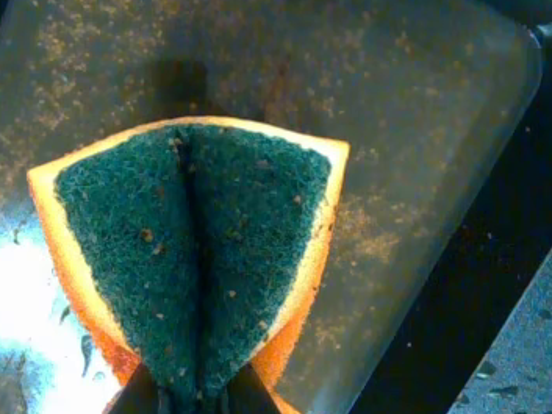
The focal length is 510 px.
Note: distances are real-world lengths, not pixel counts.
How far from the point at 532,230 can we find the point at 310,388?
0.311 ft

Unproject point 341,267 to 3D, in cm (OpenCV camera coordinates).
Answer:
(2.3, 2.2, 19.2)

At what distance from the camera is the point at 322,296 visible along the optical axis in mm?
192

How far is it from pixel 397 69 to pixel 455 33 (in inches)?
0.91

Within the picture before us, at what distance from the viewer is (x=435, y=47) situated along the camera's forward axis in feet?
0.596

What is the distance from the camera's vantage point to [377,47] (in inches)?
6.97

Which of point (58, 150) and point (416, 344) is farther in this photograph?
point (416, 344)

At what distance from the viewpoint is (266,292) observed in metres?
0.083

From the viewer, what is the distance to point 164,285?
0.082 metres

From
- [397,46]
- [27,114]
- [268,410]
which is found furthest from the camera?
[397,46]

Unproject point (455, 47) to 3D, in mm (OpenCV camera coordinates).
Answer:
(60, -55, 183)

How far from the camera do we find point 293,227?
0.087 meters

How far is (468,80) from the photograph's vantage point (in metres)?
0.187

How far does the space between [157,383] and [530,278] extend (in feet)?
0.424

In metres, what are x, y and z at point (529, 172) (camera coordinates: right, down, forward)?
(0.082, -0.012, 0.181)

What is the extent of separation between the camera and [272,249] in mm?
86

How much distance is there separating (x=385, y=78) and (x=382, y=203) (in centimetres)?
4.4

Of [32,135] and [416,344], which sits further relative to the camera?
[416,344]

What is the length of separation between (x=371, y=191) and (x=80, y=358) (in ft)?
0.396

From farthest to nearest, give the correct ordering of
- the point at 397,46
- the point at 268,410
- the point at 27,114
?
the point at 397,46
the point at 27,114
the point at 268,410

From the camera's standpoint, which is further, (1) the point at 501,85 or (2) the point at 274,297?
(1) the point at 501,85

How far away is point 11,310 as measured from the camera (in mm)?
167

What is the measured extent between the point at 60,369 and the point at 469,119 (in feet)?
0.563
